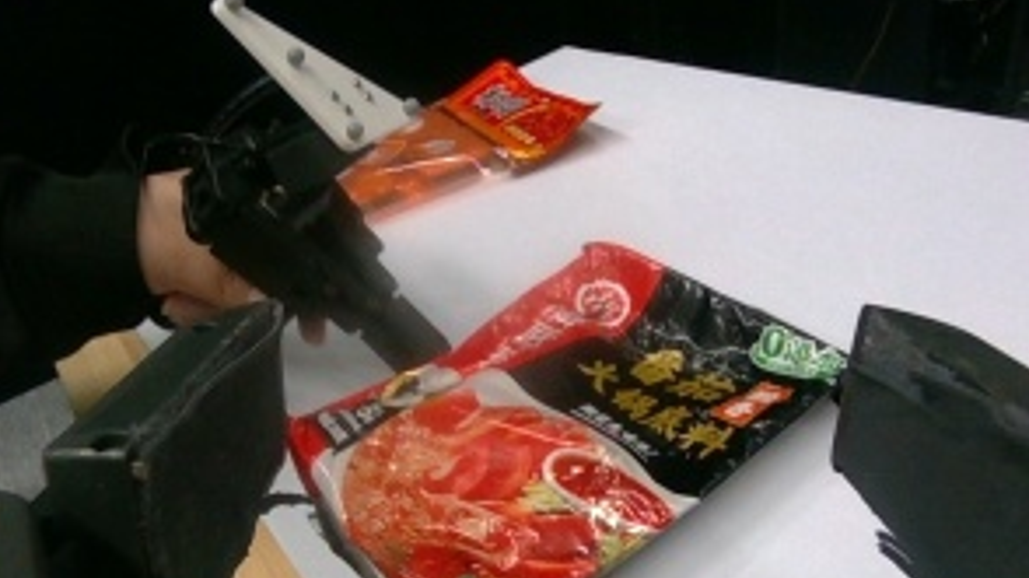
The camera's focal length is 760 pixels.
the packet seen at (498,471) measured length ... 201 mm
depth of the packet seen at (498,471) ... 287 mm
